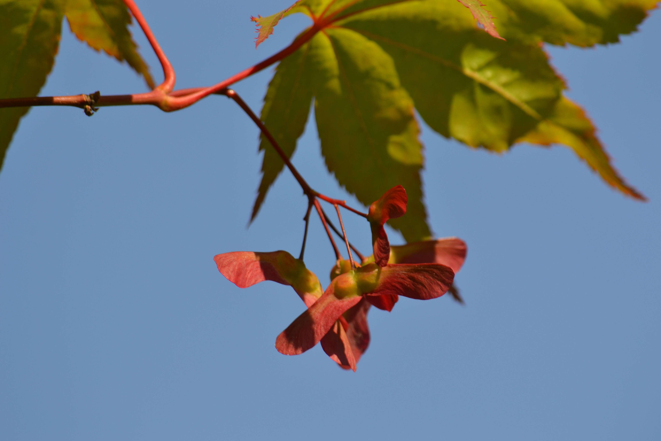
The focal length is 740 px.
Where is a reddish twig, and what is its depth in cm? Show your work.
Location: (271, 140)
Edge pixels: (229, 88), (314, 196)
Span in pixels = √((314 − 229)² + (196 − 88)²) = 137 px
Actual span ≈ 2.8 cm
Depth = focal length × actual span / span in pixels = 740 × 2.8 / 137 = 15.1 cm
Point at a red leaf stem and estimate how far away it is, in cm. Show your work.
Location: (345, 237)
Edge pixels: (336, 203), (353, 268)
Span in pixels = √((353 − 336)² + (268 − 203)²) = 67 px
Actual span ≈ 1.3 cm
Depth = focal length × actual span / span in pixels = 740 × 1.3 / 67 = 14.4 cm
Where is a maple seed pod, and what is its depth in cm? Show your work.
Location: (382, 217)
Edge pixels: (375, 261), (395, 186)
Span in pixels = √((395 − 375)² + (261 − 186)²) = 78 px
Actual span ≈ 1.4 cm
Depth = focal length × actual span / span in pixels = 740 × 1.4 / 78 = 13.3 cm
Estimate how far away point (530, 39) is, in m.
0.157
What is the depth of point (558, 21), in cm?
15.5
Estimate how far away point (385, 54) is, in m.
0.169
